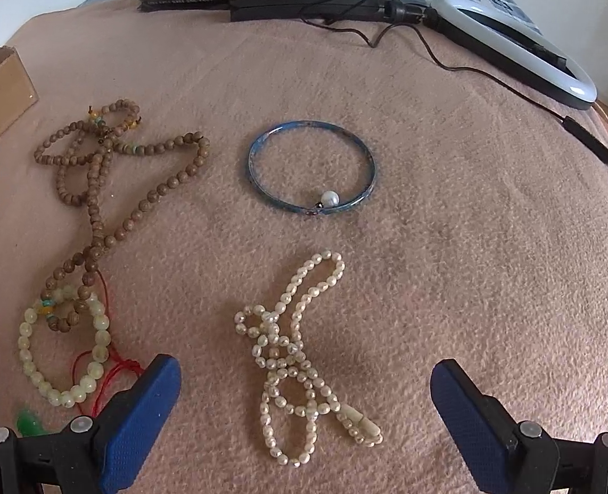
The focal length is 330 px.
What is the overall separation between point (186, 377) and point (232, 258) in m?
0.056

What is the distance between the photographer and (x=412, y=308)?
0.136 metres

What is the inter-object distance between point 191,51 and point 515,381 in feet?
1.094

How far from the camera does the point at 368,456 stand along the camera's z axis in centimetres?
10.6

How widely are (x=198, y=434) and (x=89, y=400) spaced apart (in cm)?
5.3

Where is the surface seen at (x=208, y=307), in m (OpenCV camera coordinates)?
(-0.040, 0.026, 0.133)

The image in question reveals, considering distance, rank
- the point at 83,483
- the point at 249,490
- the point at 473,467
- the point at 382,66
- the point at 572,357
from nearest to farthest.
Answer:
the point at 83,483, the point at 473,467, the point at 249,490, the point at 572,357, the point at 382,66

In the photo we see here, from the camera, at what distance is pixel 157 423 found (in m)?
0.084

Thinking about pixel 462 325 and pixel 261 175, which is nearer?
pixel 462 325

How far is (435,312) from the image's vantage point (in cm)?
13.6

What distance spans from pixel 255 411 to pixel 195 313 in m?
0.048

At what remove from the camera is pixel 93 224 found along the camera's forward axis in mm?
141

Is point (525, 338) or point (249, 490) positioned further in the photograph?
point (525, 338)

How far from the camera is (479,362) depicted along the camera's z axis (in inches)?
4.92

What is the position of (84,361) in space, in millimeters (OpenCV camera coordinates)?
(-99, 50, 117)

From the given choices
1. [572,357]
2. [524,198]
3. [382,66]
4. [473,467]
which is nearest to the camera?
[473,467]

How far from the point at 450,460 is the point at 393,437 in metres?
0.029

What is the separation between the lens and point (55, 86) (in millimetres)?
231

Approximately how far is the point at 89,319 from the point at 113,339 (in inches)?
0.70

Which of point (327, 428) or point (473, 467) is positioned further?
point (327, 428)

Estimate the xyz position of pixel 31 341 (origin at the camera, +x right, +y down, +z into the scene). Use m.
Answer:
(-0.139, 0.046, 0.118)

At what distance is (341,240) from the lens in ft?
0.499

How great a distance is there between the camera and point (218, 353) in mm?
124
